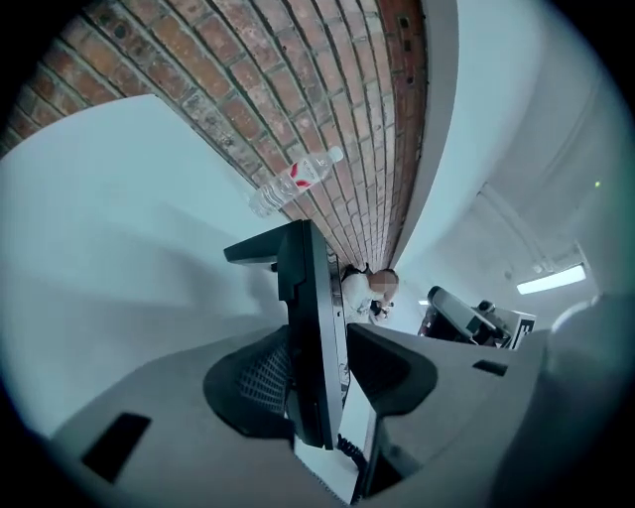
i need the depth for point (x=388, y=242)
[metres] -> 1.449 metres
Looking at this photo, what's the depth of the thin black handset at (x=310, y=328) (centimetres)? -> 9.6 centimetres
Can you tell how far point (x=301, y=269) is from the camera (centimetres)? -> 10.7 centimetres
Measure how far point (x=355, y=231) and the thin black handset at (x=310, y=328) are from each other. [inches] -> 35.1 inches
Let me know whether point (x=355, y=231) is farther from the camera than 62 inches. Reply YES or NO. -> NO
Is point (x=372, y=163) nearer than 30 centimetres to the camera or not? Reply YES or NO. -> NO
